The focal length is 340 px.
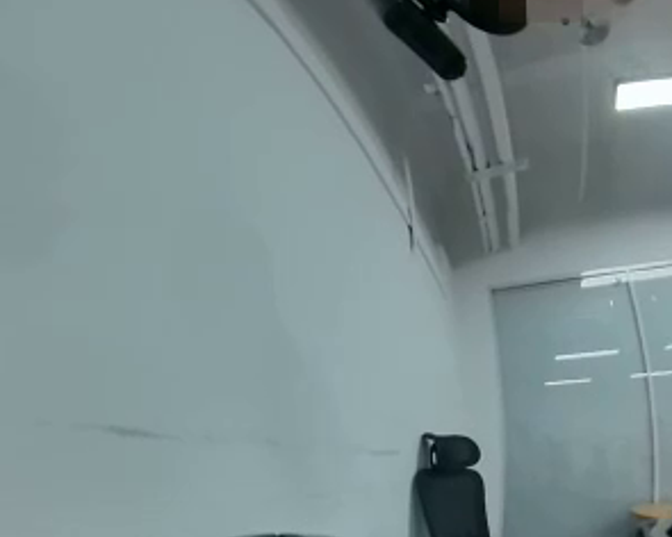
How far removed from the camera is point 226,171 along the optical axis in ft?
1.929

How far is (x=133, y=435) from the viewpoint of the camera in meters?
0.303

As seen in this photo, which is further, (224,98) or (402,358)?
(402,358)

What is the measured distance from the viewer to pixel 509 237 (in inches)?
102.38

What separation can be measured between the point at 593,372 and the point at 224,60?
2661mm

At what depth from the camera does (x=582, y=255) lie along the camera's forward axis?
2.444 meters

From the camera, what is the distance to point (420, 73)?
6.918ft

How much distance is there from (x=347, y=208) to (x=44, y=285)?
0.850m

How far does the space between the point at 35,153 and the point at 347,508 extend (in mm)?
856

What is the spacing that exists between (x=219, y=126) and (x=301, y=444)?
0.601m

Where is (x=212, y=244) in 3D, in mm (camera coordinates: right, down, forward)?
(-183, -42, 509)

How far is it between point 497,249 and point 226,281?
2620mm

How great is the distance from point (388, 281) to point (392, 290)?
46mm

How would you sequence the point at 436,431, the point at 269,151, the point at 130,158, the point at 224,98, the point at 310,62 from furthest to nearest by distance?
the point at 436,431
the point at 310,62
the point at 269,151
the point at 224,98
the point at 130,158

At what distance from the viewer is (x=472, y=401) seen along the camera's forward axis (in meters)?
2.216

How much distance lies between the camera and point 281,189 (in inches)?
28.77

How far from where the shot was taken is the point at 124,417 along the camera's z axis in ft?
0.989

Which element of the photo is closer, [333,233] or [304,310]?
[304,310]

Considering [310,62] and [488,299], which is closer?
[310,62]

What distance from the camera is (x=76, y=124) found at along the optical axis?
35.3 centimetres

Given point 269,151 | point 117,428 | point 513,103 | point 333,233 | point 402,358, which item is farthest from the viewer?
point 513,103

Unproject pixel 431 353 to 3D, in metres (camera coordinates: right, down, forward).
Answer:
(0.470, 0.394, 1.633)

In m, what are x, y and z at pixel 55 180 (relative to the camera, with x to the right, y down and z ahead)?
(-0.296, -0.116, 0.313)
